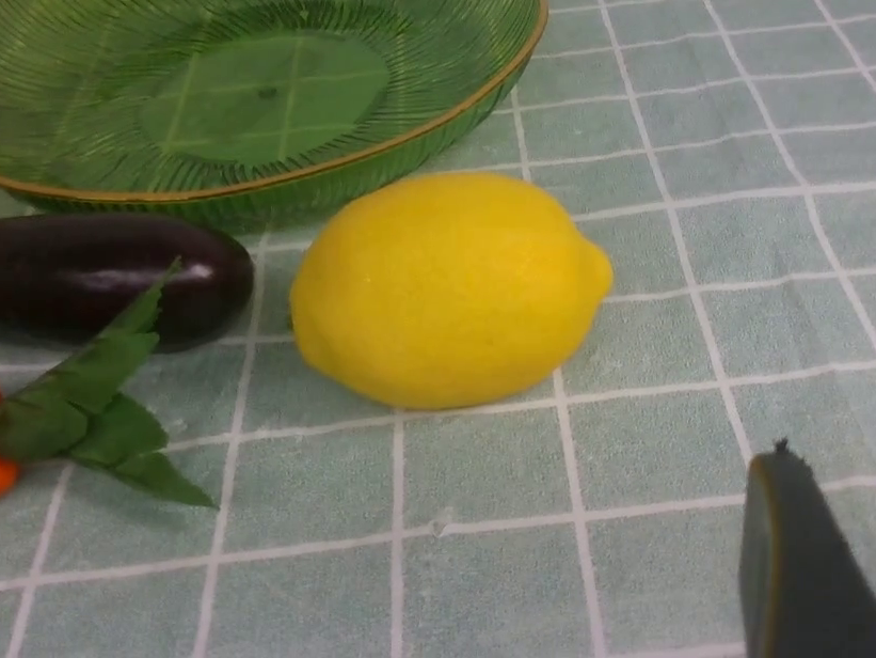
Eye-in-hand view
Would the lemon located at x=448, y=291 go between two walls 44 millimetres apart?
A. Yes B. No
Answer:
B
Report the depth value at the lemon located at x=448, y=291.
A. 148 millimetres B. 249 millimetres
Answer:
B
